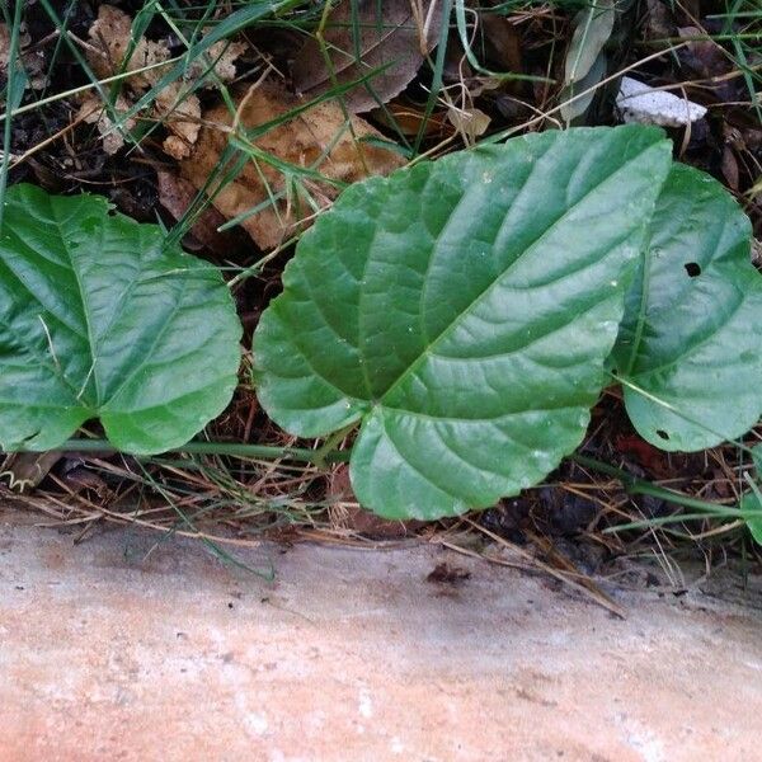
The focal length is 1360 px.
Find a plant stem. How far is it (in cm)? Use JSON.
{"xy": [219, 450], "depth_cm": 30.0}
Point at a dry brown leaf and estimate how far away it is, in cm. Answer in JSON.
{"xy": [290, 147], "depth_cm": 31.9}
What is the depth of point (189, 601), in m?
0.278
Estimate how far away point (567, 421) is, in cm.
26.3
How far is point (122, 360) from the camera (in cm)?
29.6
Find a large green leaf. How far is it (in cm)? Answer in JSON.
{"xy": [464, 313], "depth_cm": 27.3}
